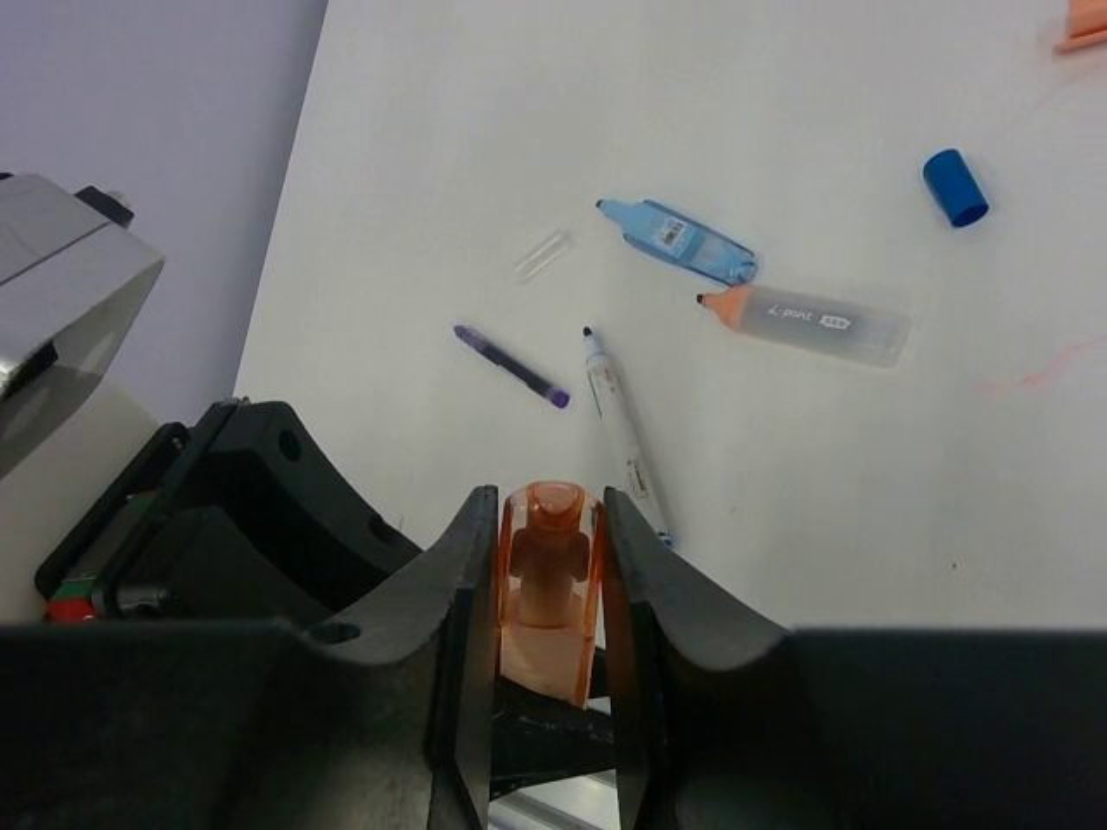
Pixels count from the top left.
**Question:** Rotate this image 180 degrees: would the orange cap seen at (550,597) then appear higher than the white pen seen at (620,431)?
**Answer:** yes

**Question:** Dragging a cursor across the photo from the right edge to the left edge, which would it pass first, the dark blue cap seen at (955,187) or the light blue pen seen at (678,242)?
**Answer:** the dark blue cap

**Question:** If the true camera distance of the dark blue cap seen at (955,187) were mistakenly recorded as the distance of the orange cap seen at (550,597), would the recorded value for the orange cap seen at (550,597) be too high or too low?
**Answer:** too high

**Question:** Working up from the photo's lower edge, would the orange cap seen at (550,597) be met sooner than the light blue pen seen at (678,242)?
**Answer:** yes

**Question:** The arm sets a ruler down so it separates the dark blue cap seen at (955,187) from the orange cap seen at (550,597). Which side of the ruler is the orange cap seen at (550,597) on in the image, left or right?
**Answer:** left

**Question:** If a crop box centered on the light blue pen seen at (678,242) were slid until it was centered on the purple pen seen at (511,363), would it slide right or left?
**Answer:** left

